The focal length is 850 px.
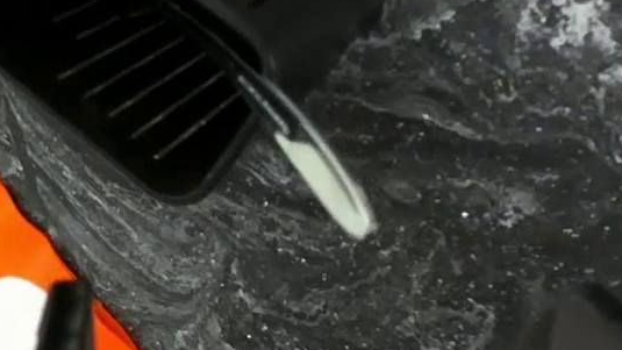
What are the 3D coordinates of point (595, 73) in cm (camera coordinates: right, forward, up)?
(9.1, 30.2, 3.2)

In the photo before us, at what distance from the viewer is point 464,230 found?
34.3 cm

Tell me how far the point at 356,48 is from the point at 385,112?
0.027 metres

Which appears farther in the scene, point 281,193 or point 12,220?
point 12,220

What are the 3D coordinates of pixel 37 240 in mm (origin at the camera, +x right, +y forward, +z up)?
(-144, 433, -34)

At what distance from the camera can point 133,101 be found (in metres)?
0.273

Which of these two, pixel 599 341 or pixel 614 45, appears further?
pixel 614 45

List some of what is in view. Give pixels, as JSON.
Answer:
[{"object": "fork", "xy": [330, 185]}]

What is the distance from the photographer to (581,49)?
30.0 cm

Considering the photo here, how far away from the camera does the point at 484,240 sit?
1.120ft

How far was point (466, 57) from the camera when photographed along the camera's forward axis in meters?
0.315

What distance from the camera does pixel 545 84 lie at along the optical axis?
0.309m

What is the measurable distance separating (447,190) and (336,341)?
94mm

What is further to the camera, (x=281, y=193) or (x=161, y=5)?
(x=281, y=193)

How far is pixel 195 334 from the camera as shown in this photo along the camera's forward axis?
42.1cm

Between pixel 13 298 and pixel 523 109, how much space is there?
0.283 m

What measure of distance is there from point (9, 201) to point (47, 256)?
1.38 inches

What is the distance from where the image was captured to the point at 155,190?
245 mm
